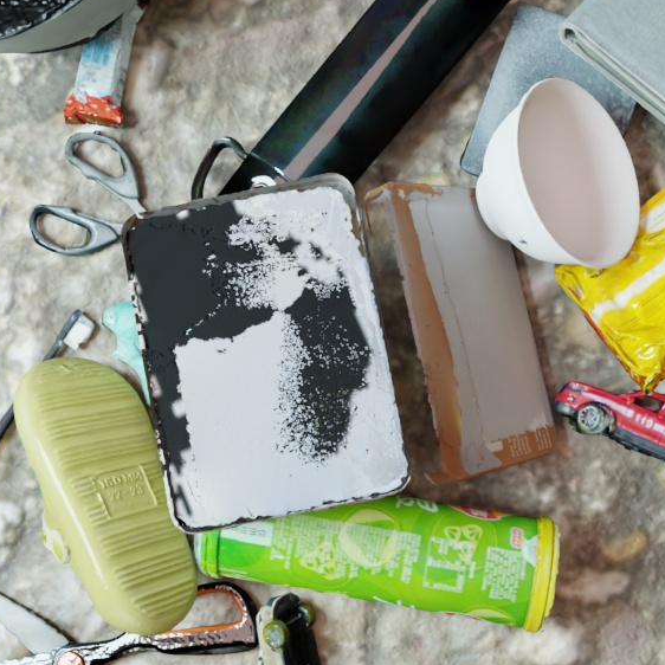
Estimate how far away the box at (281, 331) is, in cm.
62.5
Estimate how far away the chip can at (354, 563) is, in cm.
67.7
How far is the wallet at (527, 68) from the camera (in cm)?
71.8
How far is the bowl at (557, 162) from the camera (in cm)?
67.0
